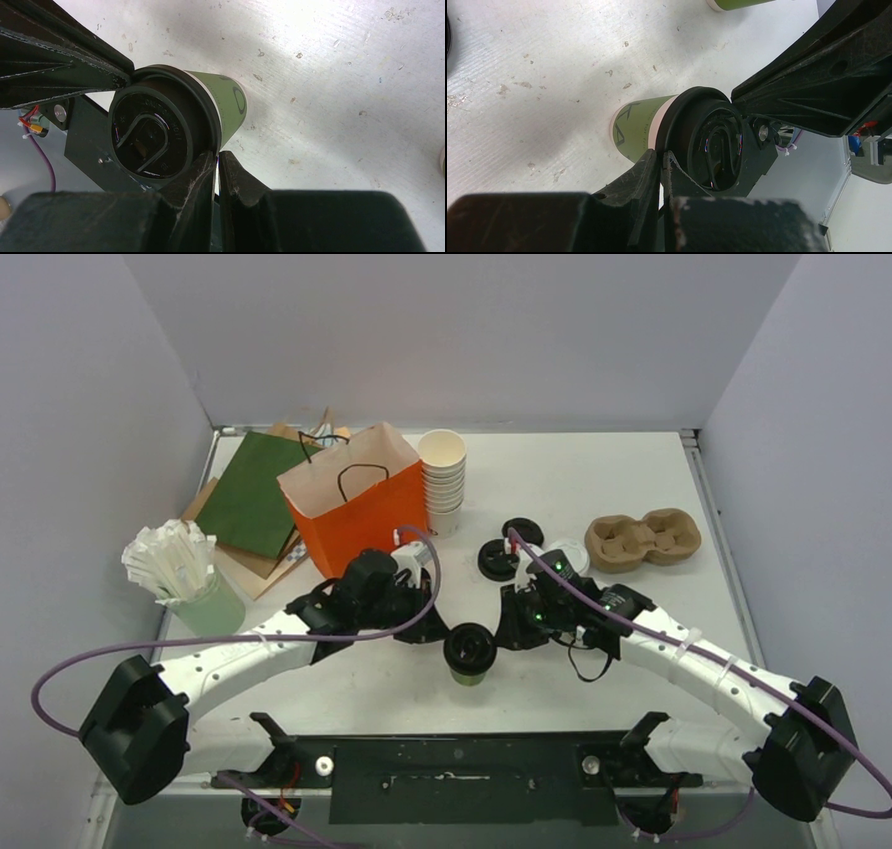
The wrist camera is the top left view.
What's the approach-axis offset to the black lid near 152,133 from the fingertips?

Approx. 1.2 centimeters.

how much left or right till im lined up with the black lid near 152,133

Just about 4.3 centimeters to the left.

